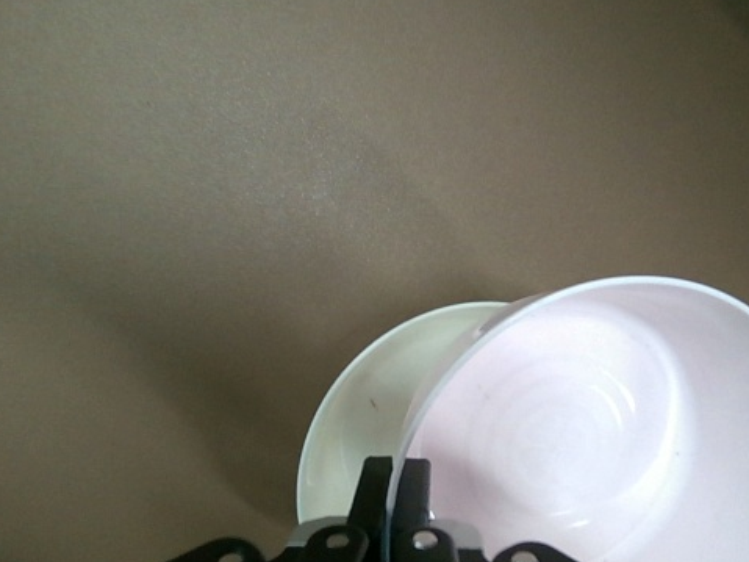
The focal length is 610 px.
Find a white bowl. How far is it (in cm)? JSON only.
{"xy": [372, 390], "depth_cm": 22.2}
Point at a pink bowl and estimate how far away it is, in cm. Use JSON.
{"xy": [632, 453], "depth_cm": 19.5}
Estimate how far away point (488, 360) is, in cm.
18.4
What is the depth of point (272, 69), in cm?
21.4
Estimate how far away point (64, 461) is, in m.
0.209
